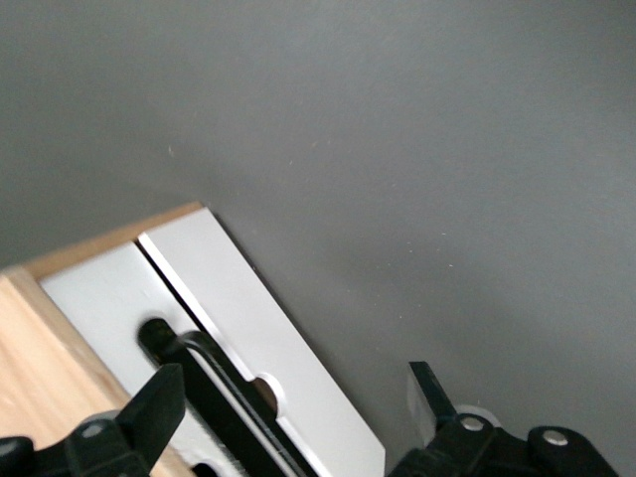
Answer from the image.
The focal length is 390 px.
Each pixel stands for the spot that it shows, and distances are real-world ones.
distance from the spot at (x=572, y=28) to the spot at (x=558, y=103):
5.5 centimetres
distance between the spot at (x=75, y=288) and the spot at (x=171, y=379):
12.8 centimetres
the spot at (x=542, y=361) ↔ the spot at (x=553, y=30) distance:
29.4 centimetres
